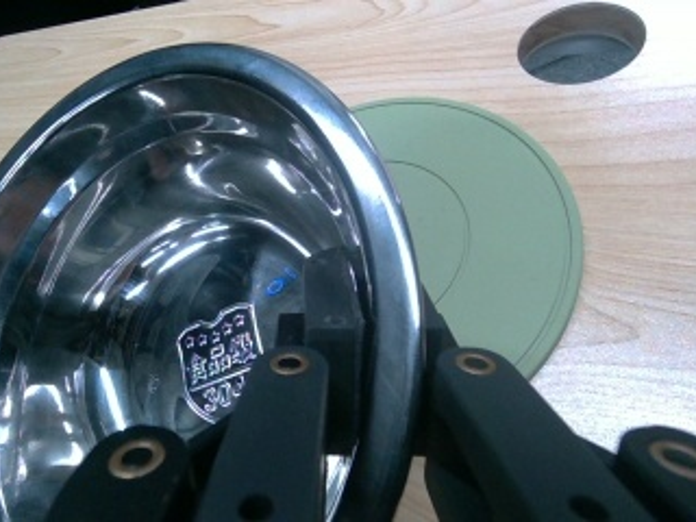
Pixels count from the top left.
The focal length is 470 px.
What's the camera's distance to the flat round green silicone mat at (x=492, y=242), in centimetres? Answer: About 18.2 centimetres
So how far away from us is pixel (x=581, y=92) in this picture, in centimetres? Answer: About 20.5 centimetres
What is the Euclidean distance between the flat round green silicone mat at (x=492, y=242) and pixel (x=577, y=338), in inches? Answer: About 1.7 inches
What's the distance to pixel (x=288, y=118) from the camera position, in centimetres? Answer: About 11.3 centimetres
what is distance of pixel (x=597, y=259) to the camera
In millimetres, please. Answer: About 172 millimetres
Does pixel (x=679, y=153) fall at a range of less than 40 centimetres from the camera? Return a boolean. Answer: True
